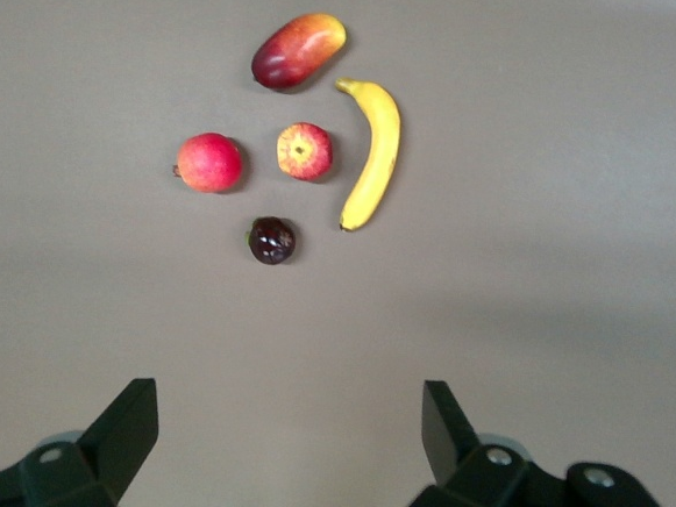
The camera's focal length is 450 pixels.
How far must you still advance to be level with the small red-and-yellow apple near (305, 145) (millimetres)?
About 379 millimetres along the axis.
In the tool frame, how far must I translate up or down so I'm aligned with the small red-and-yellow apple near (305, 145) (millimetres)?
Shift 132 millimetres up.
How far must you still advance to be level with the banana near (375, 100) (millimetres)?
About 395 millimetres along the axis.
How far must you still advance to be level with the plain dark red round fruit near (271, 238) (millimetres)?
About 398 millimetres along the axis.
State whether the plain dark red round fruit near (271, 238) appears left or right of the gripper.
Pretty sure it's left.
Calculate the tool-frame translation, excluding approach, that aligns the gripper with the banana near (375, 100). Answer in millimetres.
Go 78 millimetres to the right and 187 millimetres up.
